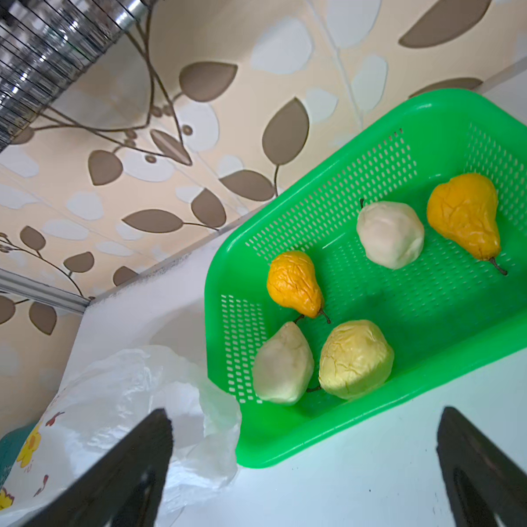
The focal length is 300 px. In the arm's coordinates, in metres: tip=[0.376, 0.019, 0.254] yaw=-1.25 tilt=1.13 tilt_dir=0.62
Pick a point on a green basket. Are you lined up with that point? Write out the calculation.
Green basket: at (457, 315)
Going straight down, the gripper lands at: (442, 454)
Gap right in the picture ≈ 0.044 m
Gap up in the picture ≈ 0.112 m
Picture right, in the arm's axes = (cos(yaw), sin(yaw)) = (cos(-1.25), sin(-1.25)) = (0.315, -0.949)
Picture up, in the arm's axes = (-sin(yaw), cos(yaw)) = (0.949, 0.315)
Move = gap right × picture right + gap up × picture up = 0.044 × (0.315, -0.949) + 0.112 × (0.949, 0.315) = (0.120, -0.006) m
New position = tip + move = (0.376, 0.019) + (0.120, -0.006) = (0.496, 0.013) m
Length of the move = √(0.120² + (-0.006)²) = 0.120 m
Lined up (within 0.02 m)? 0.120 ≥ 0.02, so no
